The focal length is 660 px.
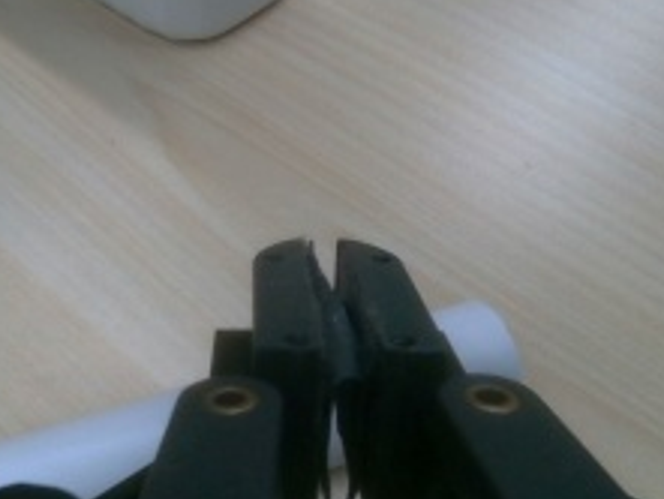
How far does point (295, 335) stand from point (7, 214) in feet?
0.418

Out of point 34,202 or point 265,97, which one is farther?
point 265,97

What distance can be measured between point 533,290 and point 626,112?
92 millimetres

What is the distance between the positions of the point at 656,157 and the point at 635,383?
8.9 centimetres

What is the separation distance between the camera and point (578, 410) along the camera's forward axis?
171mm

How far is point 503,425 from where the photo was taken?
0.221 ft

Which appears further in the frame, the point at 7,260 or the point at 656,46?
the point at 656,46

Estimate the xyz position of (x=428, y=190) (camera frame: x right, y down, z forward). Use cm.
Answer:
(2.9, -1.8, 20.4)

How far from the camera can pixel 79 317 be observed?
0.521ft

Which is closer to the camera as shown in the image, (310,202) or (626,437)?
(626,437)

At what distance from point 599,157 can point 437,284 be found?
8.2 cm

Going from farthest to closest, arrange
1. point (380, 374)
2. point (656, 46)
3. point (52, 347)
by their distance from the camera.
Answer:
point (656, 46), point (52, 347), point (380, 374)

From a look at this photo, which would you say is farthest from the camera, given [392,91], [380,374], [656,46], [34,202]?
[656,46]

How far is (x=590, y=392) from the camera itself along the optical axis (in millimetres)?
174

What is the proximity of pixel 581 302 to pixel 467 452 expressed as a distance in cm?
13.8

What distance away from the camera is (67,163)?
185 millimetres

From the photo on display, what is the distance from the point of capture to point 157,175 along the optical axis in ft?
0.618

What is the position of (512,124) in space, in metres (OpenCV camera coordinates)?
(0.060, -0.042, 0.228)

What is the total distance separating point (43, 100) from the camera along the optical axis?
0.198 meters

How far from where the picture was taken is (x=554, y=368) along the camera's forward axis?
176 mm

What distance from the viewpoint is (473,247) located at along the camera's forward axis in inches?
7.65

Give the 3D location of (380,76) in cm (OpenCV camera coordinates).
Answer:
(1.6, -6.0, 23.1)

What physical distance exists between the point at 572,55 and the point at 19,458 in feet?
0.772
